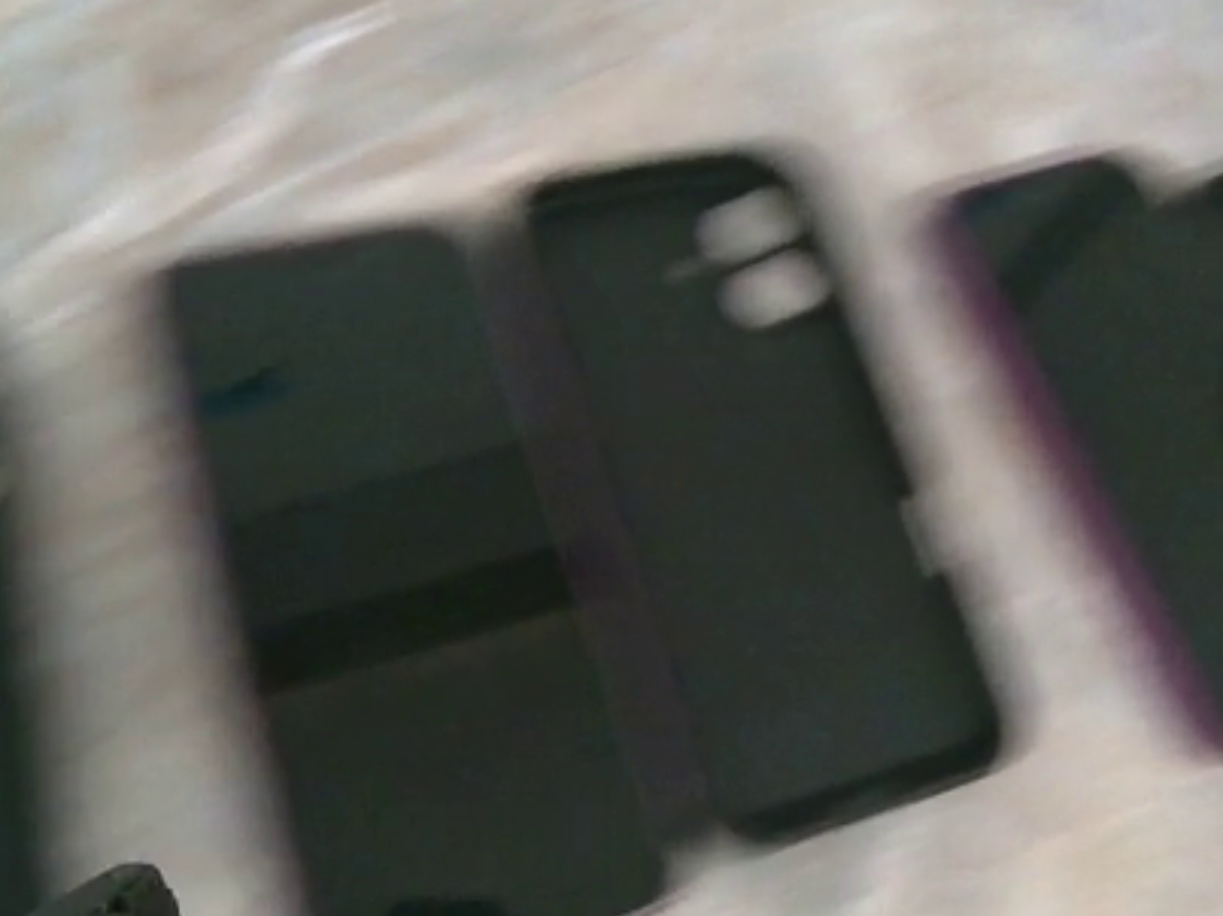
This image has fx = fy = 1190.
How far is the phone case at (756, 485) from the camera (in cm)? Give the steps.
Real span ≈ 15.1 cm
Edges: (641, 164), (873, 812)
Apparent span = √((873 - 641)² + (812 - 164)²) = 688 px
Distance = focal length × real span / apparent span = 1190 × 15.1 / 688 = 26.1 cm
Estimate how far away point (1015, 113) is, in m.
0.32
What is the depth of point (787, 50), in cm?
30.5
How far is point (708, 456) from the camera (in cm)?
25.2
